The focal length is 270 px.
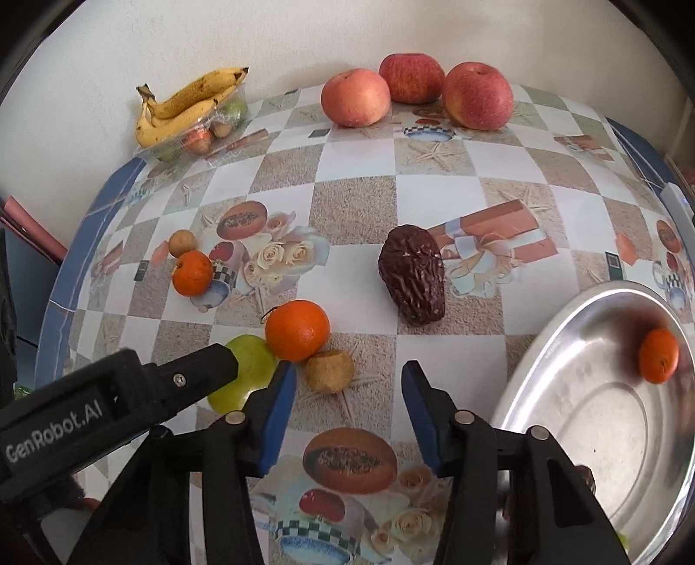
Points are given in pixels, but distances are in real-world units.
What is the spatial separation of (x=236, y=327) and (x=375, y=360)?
102mm

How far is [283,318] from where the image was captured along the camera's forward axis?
0.138 metres

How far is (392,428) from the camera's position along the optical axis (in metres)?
0.135

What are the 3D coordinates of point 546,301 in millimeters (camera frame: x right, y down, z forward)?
(133, 2, 140)

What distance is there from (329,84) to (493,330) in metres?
0.272

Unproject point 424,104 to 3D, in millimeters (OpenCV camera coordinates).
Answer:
(96, -237, 253)

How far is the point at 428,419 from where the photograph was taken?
0.077 meters

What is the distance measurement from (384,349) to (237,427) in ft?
0.333

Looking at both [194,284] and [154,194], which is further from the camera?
[154,194]

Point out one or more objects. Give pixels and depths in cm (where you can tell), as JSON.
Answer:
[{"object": "dark wrinkled fruit", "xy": [413, 278], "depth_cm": 13.8}, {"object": "metal dish", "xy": [586, 412]}, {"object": "small brown fruit", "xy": [328, 371], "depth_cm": 13.5}, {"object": "wall", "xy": [130, 44]}, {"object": "bananas", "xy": [187, 104], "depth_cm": 25.8}]

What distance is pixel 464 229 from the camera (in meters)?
0.169

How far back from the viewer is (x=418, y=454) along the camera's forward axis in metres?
0.127

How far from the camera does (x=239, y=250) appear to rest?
0.207 m

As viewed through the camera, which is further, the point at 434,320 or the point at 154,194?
the point at 154,194

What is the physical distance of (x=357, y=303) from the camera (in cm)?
16.9

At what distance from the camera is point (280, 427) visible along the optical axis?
0.084 meters

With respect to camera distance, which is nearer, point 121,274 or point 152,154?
point 121,274

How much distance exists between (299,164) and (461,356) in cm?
21.5
